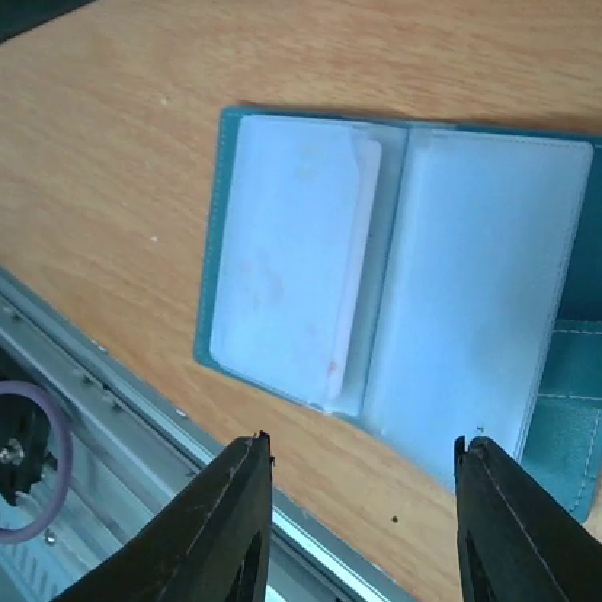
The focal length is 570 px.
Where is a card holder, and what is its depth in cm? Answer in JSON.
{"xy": [601, 348], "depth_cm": 13.6}
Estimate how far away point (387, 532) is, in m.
0.194
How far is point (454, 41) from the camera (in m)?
0.174
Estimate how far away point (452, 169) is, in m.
0.161
